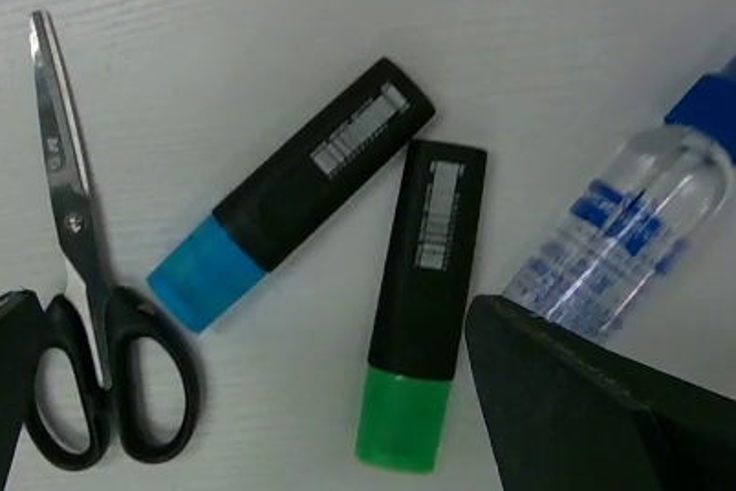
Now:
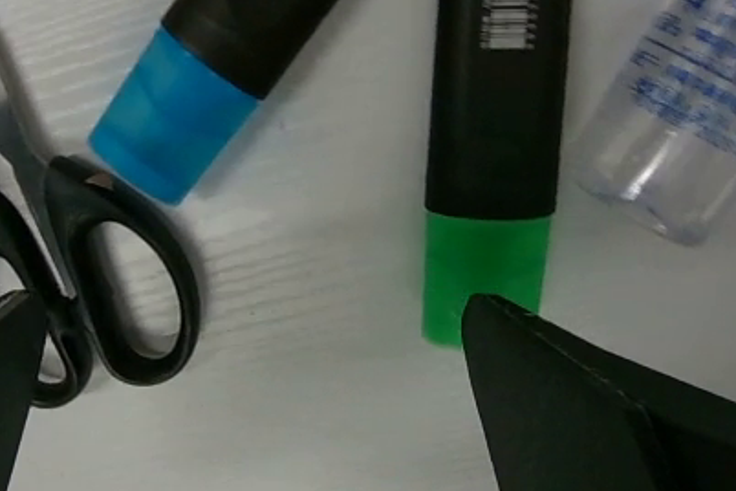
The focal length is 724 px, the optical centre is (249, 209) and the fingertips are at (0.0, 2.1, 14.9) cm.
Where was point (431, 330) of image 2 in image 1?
[361, 452]
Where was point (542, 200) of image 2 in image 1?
[446, 369]
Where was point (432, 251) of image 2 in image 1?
[367, 397]
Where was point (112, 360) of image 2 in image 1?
[126, 441]
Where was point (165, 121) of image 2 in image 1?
[202, 275]
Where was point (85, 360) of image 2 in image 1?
[106, 437]
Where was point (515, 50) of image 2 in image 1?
[435, 269]
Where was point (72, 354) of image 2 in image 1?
[98, 432]
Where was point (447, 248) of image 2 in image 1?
[379, 394]
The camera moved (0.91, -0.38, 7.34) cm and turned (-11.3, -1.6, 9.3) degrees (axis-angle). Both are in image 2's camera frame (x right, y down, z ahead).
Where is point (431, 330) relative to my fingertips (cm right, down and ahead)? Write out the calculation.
Same point in image 1: (361, 452)
Lens distortion: small
With the camera's turn undone = (361, 452) rotated by (11.3, 1.6, -9.3) degrees = (402, 281)
Parallax in y = 281 - 330 = -49 px
Pixels from centre = 281 - 209 = 72 px
Depth = (focal length * move down - pixels from centre * move ahead) / parallax = (724 * (-0.38) - 72 * 7.34) / (-49) = (-275.12 - 528.48) / (-49) = -803.6 / (-49) = 16.4 cm
Right of the camera = (x - centre x) * depth / focal length = (431 - 249) * 16.4 / 724 = 4.1 cm
Down from the camera = (y - centre y) * depth / focal length = (330 - 209) * 16.4 / 724 = 2.7 cm
From the fingertips = (right, down, depth) - fingertips = (4.1, 2.7, 16.4) - (0.0, 2.1, 14.9) = (4.1, 0.6, 1.5) cm
Between the fingers? maybe
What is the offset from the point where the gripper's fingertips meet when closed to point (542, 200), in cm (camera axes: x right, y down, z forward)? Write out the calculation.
Same point in image 1: (446, 369)
Lens distortion: small
With the camera's turn undone = (446, 369) rotated by (11.3, 1.6, -9.3) degrees = (475, 190)
Parallax in x = 475 - 542 = -67 px
Pixels from centre = 475 - 249 = 226 px
Depth = (focal length * move right - pixels from centre * move ahead) / parallax = (724 * 0.91 - 226 * 7.34) / (-67) = (658.84 - 1658.84) / (-67) = -1000 / (-67) = 14.9 cm
Right of the camera = (x - centre x) * depth / focal length = (542 - 249) * 14.9 / 724 = 6.0 cm
Down from the camera = (y - centre y) * depth / focal length = (200 - 209) * 14.9 / 724 = -0.2 cm
From the fingertips = (right, down, depth) - fingertips = (6.0, -0.2, 14.9) - (0.0, 2.1, 14.9) = (6.0, -2.3, 0.0) cm
Between the fingers? no
